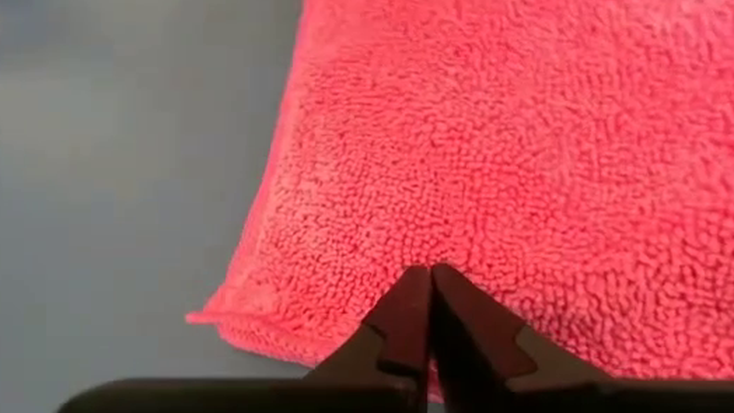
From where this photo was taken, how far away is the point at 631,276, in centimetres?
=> 10.1
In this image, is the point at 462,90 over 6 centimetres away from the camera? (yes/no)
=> yes
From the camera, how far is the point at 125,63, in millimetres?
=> 210
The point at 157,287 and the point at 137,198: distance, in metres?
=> 0.040
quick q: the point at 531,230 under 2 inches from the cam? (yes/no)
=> no
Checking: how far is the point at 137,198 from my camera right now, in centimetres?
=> 17.7
